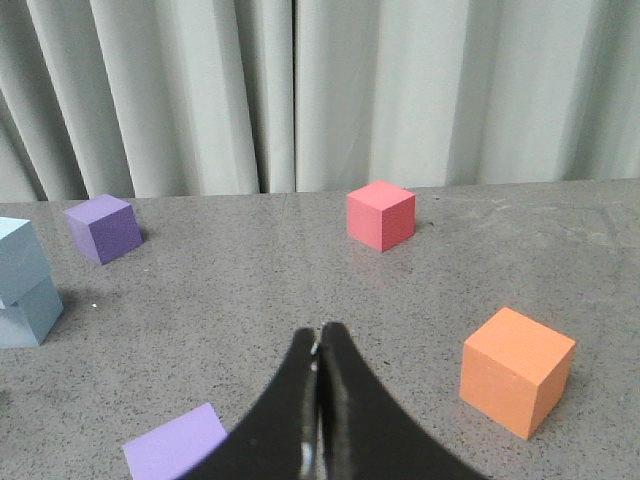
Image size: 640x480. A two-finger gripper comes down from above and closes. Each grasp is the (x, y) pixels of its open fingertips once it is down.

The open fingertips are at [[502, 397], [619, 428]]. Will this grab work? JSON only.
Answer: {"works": false, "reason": "finger_hits_object"}

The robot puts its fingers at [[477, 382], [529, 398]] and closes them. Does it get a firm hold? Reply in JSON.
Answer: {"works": false, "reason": "too_narrow"}

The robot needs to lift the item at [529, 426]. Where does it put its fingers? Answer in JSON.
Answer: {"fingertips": [[461, 350], [573, 392]]}

